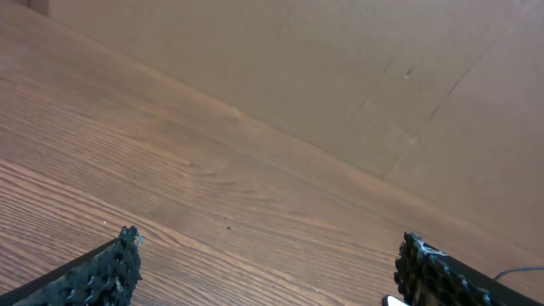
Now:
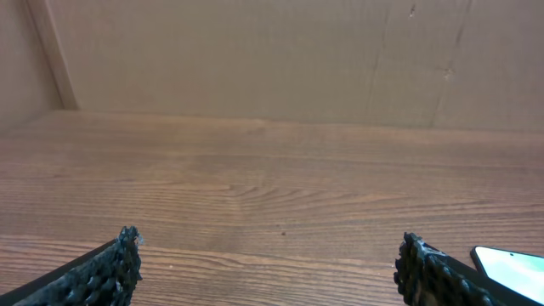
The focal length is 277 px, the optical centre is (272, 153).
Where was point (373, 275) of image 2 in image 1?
[298, 294]
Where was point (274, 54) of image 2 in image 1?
[276, 55]
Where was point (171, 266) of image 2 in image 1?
[105, 222]
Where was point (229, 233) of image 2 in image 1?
[176, 209]
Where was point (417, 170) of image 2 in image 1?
[361, 212]
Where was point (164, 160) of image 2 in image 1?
[130, 110]
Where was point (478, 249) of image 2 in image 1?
[389, 298]
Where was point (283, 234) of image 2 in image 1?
[228, 228]
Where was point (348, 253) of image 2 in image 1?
[282, 267]
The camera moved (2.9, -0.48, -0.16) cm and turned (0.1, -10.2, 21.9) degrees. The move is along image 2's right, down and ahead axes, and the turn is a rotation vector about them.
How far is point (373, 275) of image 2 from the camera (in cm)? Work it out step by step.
Match in image 1: (298, 294)
Lens distortion: small
Without the rotation = (298, 294) rotated by (-0.1, 10.2, -21.9) degrees = (402, 271)
Shift in x = 402 - 373 = 29 px
Pixels from centre = 402 - 272 = 130 px
Depth = (focal length * move right - pixels from centre * move ahead) / shift = (277 * 2.9 - 130 * (-0.16)) / 29 = (803.3 - (-20.8)) / 29 = 824.1 / 29 = 28.4 cm
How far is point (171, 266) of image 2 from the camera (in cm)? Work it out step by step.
Match in image 1: (105, 222)
Lens distortion: small
Without the rotation = (105, 222) rotated by (-0.1, 10.2, -21.9) degrees = (199, 262)
Shift in x = 199 - 171 = 28 px
Pixels from centre = 199 - 272 = -73 px
Depth = (focal length * move right - pixels from centre * move ahead) / shift = (277 * 2.9 - (-73) * (-0.16)) / 28 = (803.3 - 11.68) / 28 = 791.62 / 28 = 28.3 cm
